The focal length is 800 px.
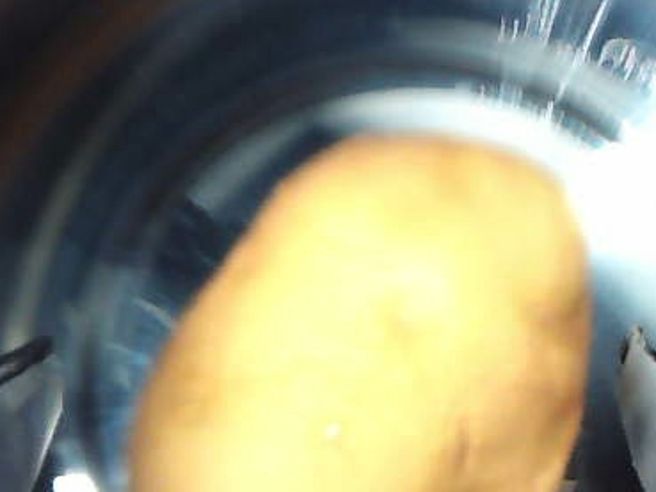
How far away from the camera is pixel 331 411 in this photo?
0.318 feet

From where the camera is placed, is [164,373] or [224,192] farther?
[224,192]

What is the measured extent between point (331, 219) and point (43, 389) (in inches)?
2.09

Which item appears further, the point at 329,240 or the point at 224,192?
the point at 224,192

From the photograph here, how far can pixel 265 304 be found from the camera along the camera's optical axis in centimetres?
10.3

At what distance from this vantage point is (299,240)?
105 millimetres

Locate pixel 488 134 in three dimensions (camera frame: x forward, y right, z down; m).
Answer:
(0.196, 0.039, -0.028)

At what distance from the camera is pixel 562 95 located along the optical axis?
18.8 centimetres

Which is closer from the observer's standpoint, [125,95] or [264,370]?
[264,370]

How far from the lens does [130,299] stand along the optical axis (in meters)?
0.192

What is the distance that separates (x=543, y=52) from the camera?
7.14 inches

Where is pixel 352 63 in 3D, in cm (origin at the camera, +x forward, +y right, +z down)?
(19.3, 0.6, -4.5)

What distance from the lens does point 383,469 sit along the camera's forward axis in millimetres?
95

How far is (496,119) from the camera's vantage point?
0.197 meters

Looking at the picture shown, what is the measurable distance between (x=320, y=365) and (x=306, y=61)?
10.9cm

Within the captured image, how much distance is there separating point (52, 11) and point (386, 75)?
3.14 inches

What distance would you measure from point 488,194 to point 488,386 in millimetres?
25

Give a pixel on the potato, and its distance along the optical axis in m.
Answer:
(363, 377), 0.097 m
